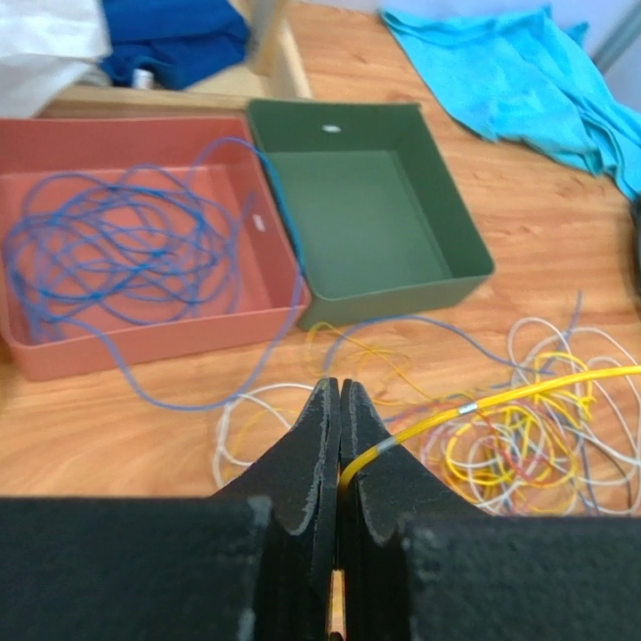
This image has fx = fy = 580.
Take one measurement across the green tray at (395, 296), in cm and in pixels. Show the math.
True size ≈ 21.0 cm
Opposite edges: (349, 103), (401, 315)
Apparent size = √((401 - 349)² + (315 - 103)²) = 218 px
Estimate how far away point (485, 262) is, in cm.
51.9
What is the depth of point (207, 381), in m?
0.437
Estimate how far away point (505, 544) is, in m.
0.032
